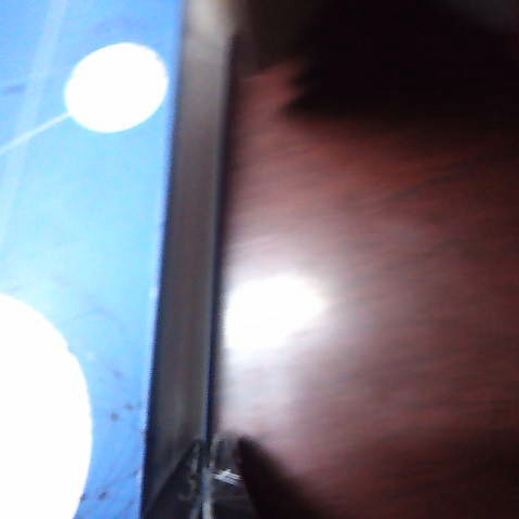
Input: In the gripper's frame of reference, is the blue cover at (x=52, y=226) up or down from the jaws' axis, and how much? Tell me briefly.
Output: Move 3.0 centimetres up.
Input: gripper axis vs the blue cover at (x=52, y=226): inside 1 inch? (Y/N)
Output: N
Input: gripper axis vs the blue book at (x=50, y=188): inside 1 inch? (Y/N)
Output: N
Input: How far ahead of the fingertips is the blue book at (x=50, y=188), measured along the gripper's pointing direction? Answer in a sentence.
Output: Depth-wise, along the approach, the blue book at (x=50, y=188) lies in front of the fingers by 4.3 centimetres.
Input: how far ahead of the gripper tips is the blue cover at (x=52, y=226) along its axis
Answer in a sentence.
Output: The axial distance from the jaws to the blue cover at (x=52, y=226) is 3.5 centimetres.
